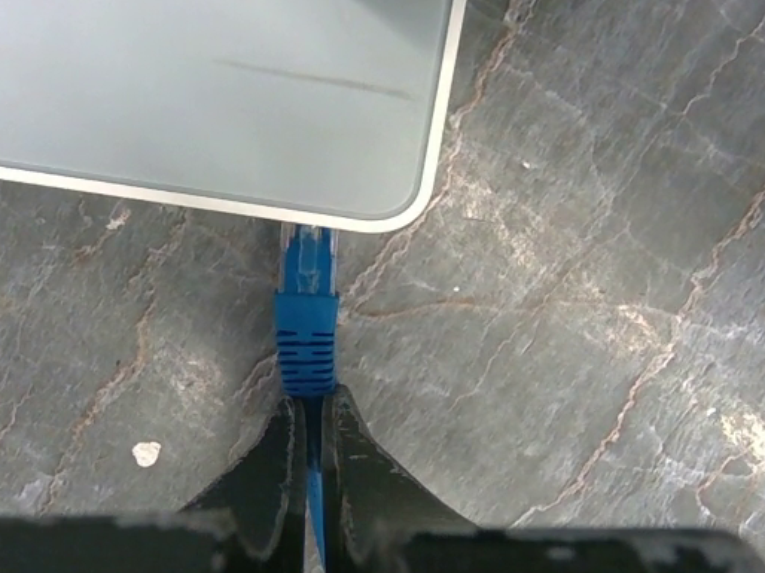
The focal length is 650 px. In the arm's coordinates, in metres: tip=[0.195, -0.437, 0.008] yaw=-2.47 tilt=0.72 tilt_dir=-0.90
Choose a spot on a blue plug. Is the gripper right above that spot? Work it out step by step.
Blue plug: pixel (307, 311)
Where the gripper would land: (318, 396)
Error right in the image ≈ -0.003 m
Error up in the image ≈ 0.022 m
Image right, in the arm's axes = (cos(yaw), sin(yaw)) = (cos(-2.47), sin(-2.47)) = (-0.783, -0.622)
Image up, in the arm's axes = (-sin(yaw), cos(yaw)) = (0.622, -0.783)
Move = error right × image right + error up × image up = -0.003 × (-0.783, -0.622) + 0.022 × (0.622, -0.783) = (0.016, -0.015) m
Target = tip + move = (0.195, -0.437) + (0.016, -0.015) = (0.211, -0.452) m
Length of the move = √(0.016² + (-0.015)²) = 0.022 m
Lined up (within 0.02 m)? 0.022 ≥ 0.02, so no
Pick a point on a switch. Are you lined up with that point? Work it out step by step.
Switch: pixel (162, 88)
Where the gripper would land: (318, 396)
Error right in the image ≈ -0.029 m
Error up in the image ≈ 0.065 m
Image right, in the arm's axes = (cos(yaw), sin(yaw)) = (cos(-2.47), sin(-2.47)) = (-0.783, -0.622)
Image up, in the arm's axes = (-sin(yaw), cos(yaw)) = (0.622, -0.783)
Move = error right × image right + error up × image up = -0.029 × (-0.783, -0.622) + 0.065 × (0.622, -0.783) = (0.063, -0.033) m
Target = tip + move = (0.195, -0.437) + (0.063, -0.033) = (0.258, -0.470) m
Length of the move = √(0.063² + (-0.033)²) = 0.071 m
Lined up (within 0.02 m)? 0.071 ≥ 0.02, so no
